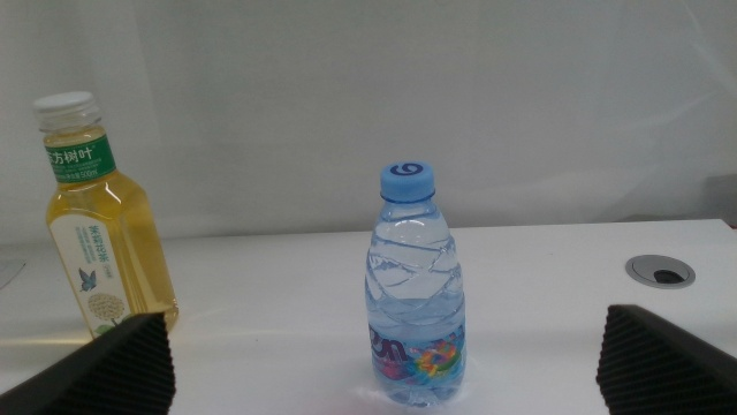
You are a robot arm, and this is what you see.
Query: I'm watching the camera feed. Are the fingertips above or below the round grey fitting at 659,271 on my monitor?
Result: below
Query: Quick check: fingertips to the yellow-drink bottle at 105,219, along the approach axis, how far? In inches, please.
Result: approx. 9.8 inches
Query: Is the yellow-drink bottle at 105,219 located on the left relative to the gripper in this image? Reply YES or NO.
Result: YES
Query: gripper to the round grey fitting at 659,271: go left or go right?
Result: right
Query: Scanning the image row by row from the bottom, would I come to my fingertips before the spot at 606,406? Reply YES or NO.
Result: NO
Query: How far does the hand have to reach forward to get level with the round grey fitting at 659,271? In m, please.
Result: approx. 0.332 meters
